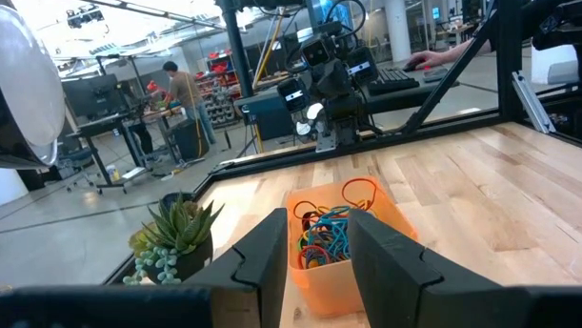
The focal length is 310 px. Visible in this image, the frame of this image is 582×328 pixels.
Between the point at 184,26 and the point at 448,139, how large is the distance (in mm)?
3612

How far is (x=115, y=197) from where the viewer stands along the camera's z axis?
9.462 feet

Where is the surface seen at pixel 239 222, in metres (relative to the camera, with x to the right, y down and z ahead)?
(-0.071, 0.081, 0.426)

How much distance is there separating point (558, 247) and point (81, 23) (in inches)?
158.47

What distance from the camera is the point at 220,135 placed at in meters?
3.71

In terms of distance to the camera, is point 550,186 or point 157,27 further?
point 157,27

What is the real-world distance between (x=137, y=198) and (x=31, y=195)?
2.01 m

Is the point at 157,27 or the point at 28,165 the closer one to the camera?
the point at 28,165

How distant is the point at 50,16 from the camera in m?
3.05

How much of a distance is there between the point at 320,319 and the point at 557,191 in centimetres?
27.5

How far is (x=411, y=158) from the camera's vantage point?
1.488ft

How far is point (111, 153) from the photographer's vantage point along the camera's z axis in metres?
3.49

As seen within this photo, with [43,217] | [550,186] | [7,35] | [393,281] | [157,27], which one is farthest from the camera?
[157,27]

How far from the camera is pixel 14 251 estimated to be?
243.4 cm

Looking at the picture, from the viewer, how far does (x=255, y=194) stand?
48.9cm

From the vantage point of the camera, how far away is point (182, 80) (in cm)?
332.9

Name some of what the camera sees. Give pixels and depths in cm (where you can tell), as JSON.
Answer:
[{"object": "rubber bands", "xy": [328, 233]}, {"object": "bin", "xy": [330, 288], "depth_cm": 24.6}]

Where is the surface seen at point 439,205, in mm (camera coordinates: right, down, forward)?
(166, 46, 344)
